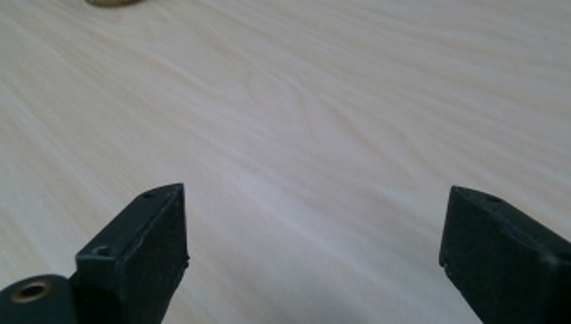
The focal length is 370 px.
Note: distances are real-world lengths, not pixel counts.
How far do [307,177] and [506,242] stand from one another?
0.110 meters

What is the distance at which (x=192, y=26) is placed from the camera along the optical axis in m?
0.267

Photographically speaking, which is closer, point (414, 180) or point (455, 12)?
point (414, 180)

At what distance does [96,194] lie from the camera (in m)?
0.179

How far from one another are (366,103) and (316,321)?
12.0cm

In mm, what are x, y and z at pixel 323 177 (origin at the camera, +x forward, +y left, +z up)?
(178, -18, -7)

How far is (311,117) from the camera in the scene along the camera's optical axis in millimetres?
204

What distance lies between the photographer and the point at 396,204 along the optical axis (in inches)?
6.56

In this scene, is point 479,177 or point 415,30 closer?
point 479,177

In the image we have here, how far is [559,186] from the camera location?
0.551ft

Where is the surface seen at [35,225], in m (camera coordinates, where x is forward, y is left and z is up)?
(0.169, 0.117, -0.030)

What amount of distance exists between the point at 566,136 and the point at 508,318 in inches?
6.02

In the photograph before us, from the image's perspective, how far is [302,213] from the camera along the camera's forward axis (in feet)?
0.545

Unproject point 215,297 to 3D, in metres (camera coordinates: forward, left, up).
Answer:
(0.144, 0.028, -0.054)

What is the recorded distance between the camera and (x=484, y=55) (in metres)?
0.228

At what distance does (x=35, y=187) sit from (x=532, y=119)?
0.255m

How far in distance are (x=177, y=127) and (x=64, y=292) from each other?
15.2cm

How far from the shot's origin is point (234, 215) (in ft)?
0.550

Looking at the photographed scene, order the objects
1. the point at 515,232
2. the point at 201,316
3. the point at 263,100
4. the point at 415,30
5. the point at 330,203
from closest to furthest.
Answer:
the point at 515,232
the point at 201,316
the point at 330,203
the point at 263,100
the point at 415,30

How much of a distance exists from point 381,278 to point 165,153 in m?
0.122

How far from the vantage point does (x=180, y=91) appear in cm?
22.4

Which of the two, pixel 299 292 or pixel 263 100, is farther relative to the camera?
pixel 263 100

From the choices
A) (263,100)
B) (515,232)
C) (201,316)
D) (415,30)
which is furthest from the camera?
(415,30)
